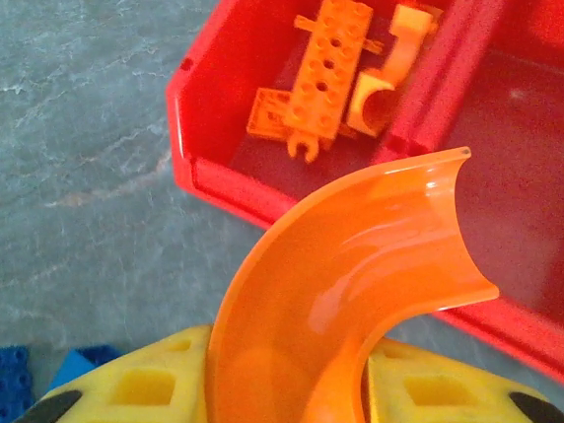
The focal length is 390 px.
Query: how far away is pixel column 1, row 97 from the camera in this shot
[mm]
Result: Around 332 millimetres.
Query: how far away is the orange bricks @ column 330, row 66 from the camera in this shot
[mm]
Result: Around 231 millimetres.
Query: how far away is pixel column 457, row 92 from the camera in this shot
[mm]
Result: Around 158 millimetres.
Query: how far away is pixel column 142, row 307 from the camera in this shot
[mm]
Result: Around 257 millimetres.
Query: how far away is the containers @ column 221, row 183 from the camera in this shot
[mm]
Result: Around 220 millimetres.
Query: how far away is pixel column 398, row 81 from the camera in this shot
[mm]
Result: Around 206 millimetres.
